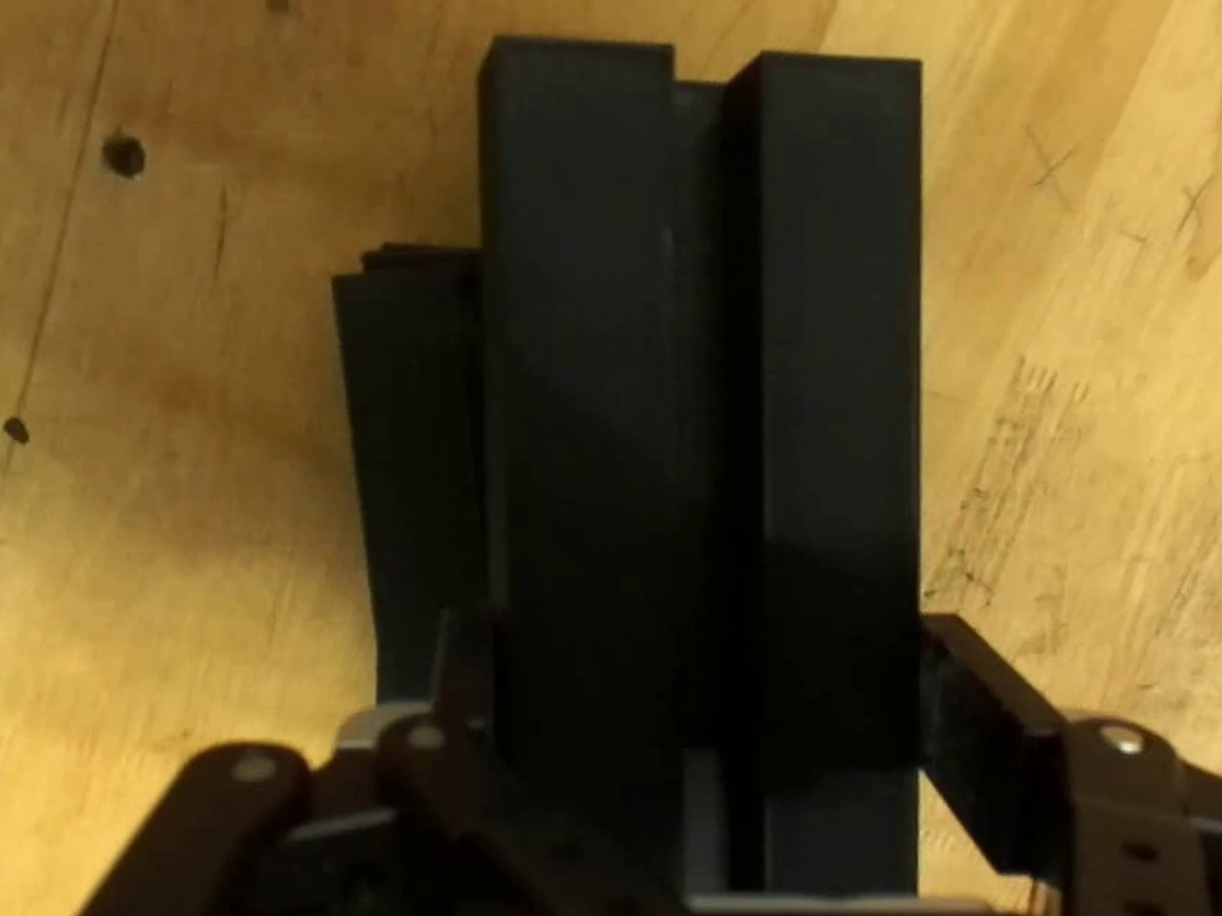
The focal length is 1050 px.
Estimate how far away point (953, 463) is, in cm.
27.6
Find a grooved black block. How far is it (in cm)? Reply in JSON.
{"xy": [823, 112], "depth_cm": 13.8}
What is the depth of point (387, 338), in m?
0.20
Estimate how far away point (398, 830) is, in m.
0.12
